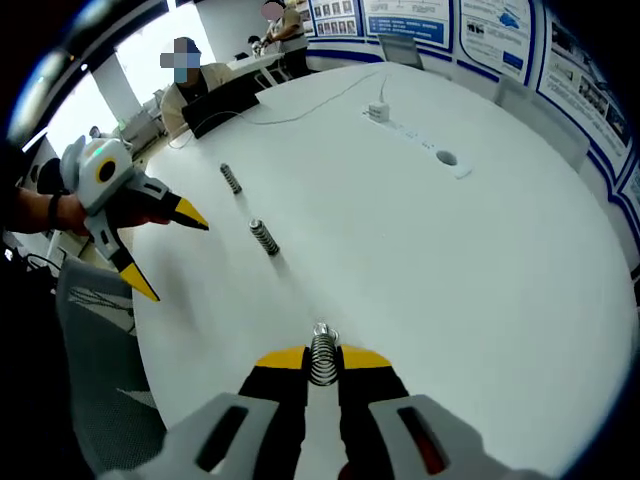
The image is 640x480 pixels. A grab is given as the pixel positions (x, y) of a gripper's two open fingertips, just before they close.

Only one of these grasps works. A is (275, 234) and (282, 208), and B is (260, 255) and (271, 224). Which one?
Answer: B

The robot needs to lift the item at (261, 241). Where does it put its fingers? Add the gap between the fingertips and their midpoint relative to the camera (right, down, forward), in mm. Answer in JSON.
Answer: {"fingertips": [[262, 252], [268, 227]], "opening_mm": 32, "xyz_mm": [-65, -9, 226]}

